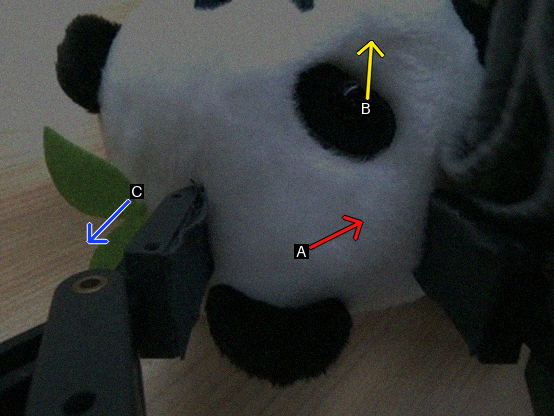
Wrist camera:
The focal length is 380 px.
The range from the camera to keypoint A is 9 cm.
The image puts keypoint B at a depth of 8 cm.
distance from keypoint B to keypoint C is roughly 13 cm
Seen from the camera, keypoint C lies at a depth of 15 cm.
